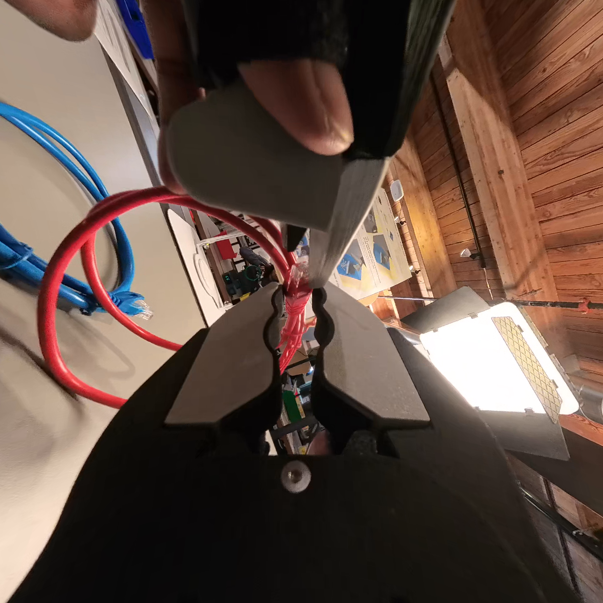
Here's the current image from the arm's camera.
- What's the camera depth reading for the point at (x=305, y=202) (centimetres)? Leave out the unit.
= 7.6
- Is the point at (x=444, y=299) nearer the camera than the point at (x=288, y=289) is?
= no
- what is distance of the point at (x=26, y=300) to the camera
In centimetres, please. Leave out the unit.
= 13.1
